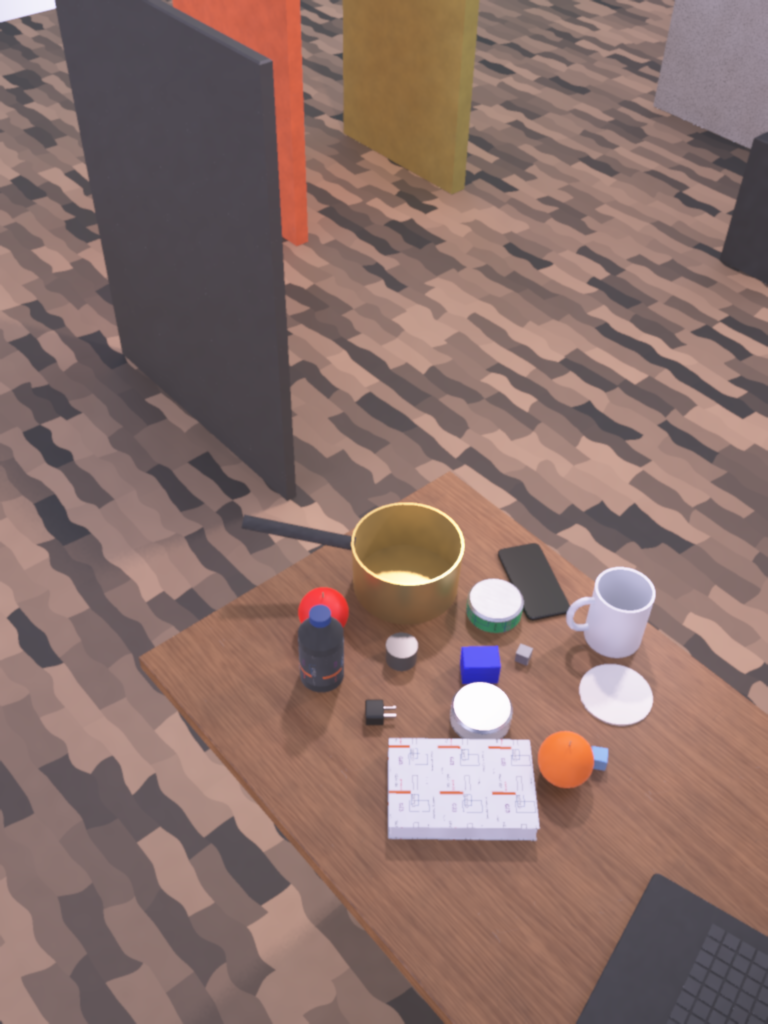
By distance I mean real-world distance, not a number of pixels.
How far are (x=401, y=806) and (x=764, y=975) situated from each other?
1.537ft

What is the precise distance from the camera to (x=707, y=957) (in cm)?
124.0

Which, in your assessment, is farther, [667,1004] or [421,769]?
[421,769]

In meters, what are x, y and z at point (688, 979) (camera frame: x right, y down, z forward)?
(0.354, 0.543, 1.221)

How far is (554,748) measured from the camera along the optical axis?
1377 millimetres

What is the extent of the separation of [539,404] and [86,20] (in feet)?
5.080

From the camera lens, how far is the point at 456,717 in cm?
144.4

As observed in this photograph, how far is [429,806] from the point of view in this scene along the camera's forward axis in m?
1.351

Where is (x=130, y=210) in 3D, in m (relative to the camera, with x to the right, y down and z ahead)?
(-0.647, -0.770, 2.683)

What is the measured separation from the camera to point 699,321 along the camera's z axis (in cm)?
339.1

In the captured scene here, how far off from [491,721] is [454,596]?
9.68 inches

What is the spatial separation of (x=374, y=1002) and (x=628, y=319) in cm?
227.4

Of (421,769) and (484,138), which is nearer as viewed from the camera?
(421,769)

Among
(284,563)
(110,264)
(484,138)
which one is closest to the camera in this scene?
(284,563)

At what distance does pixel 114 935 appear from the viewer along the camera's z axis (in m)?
1.957

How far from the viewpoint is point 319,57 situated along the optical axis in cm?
480.2

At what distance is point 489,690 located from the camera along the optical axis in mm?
1475

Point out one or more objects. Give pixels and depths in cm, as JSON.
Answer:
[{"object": "cube", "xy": [523, 654], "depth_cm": 154.0}, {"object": "mug", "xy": [613, 623], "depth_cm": 151.1}]
